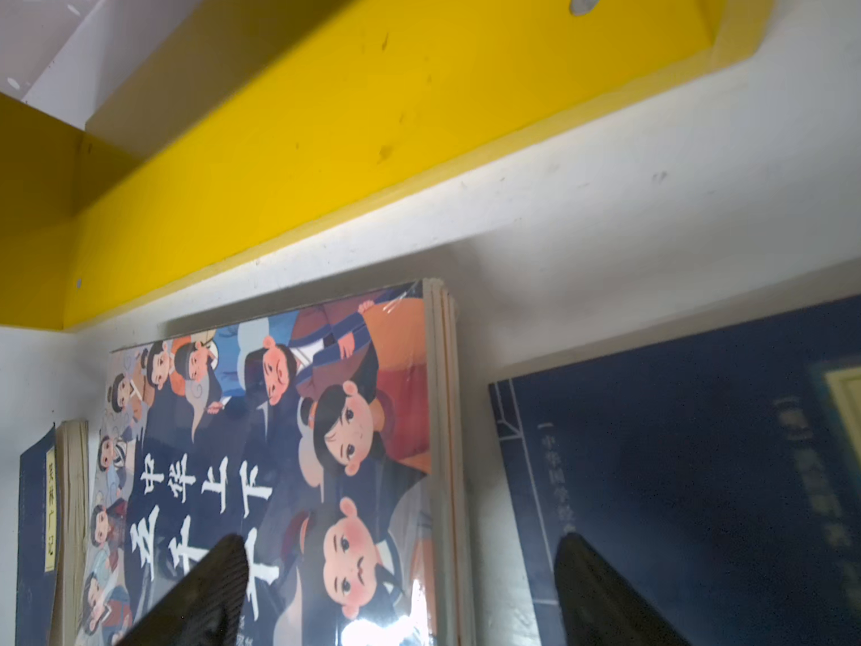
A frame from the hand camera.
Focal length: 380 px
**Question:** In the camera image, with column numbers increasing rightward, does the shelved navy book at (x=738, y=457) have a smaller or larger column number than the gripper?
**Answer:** Larger.

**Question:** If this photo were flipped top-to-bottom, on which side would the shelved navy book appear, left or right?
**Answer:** Right.

